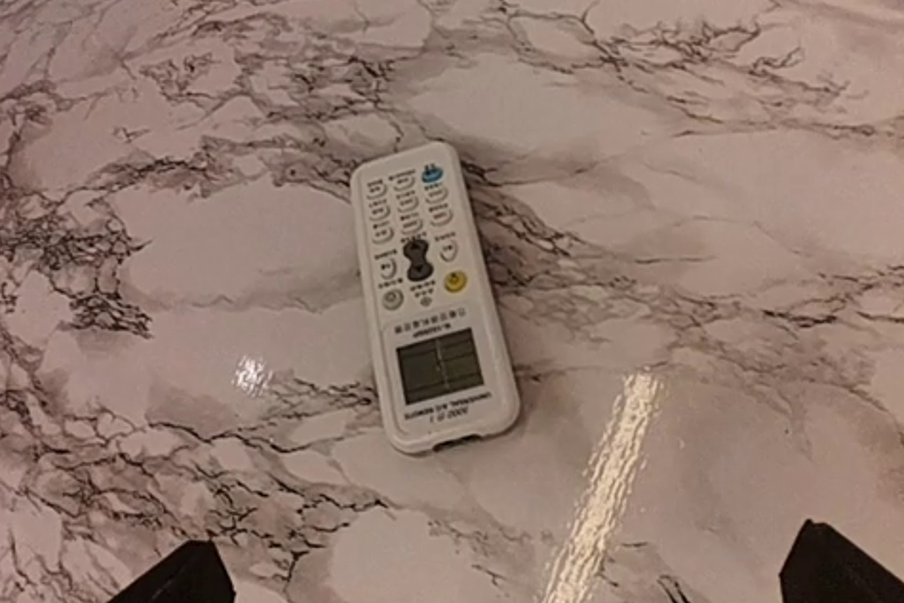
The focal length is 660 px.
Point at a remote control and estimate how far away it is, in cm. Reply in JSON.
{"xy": [444, 377], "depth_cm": 22.9}
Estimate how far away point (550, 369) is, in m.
0.247
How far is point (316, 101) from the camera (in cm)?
34.6
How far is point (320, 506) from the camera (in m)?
0.235
